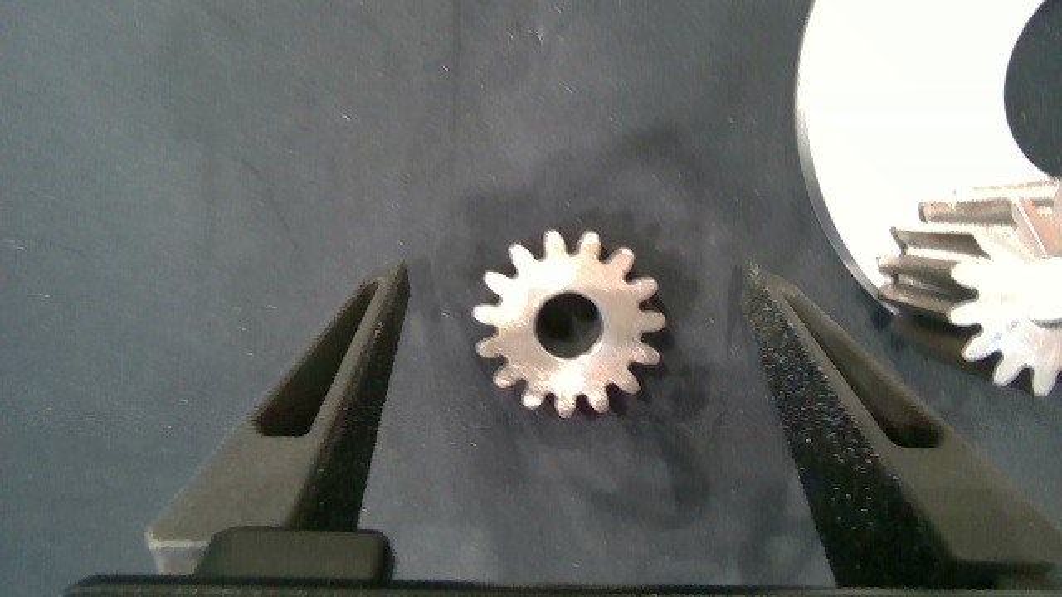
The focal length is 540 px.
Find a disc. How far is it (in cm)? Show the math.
Position in the image: (905, 135)
Edge pixels: (798, 145), (1016, 145)
Apparent size = 1016 − 798 = 218 px
Physical size ≈ 4.8 cm
Depth = focal length × physical size ÷ apparent size = 540 × 4.8 ÷ 218 = 11.9 cm
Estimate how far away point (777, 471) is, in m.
0.149
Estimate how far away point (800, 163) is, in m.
0.134
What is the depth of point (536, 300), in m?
0.124
